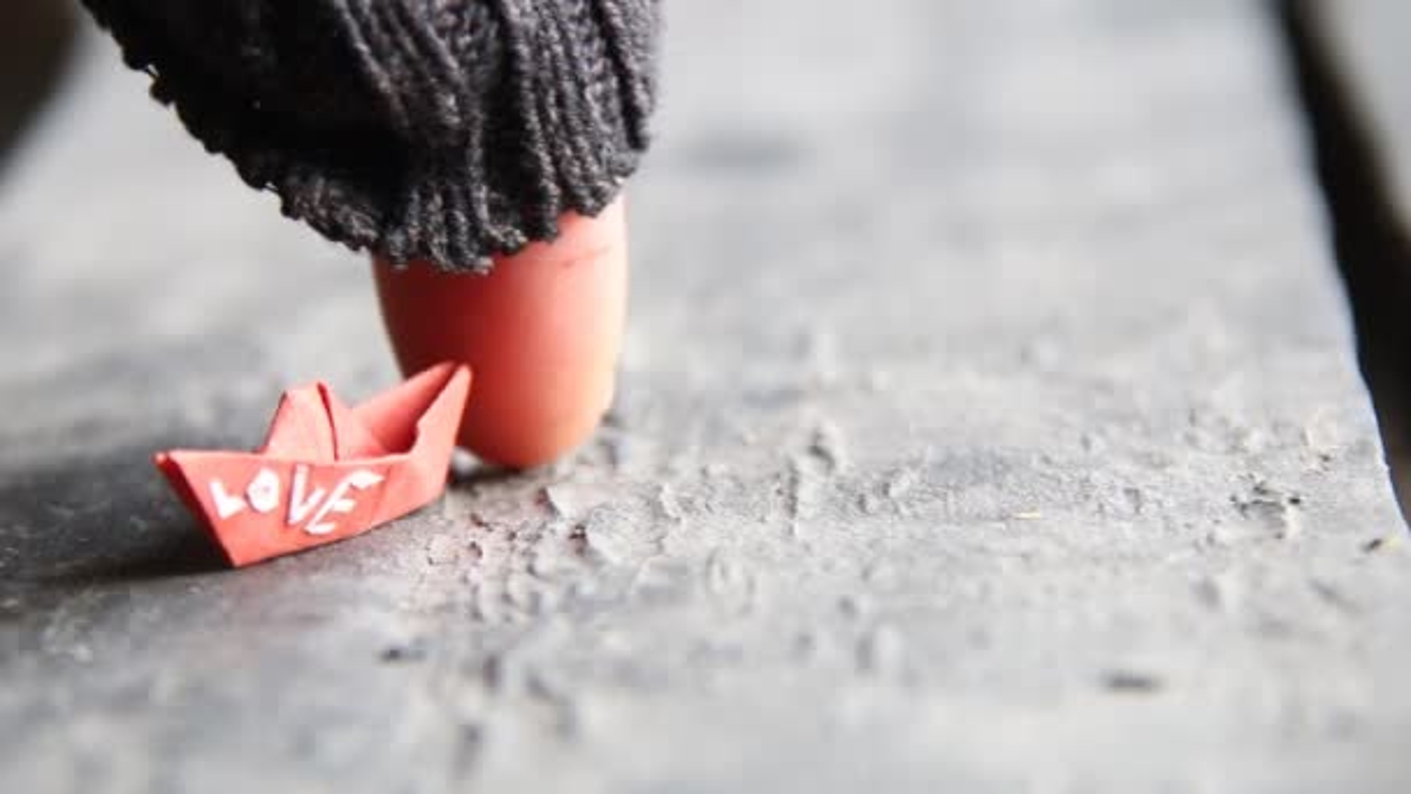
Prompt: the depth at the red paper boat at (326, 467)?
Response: Approx. 0.152 m.

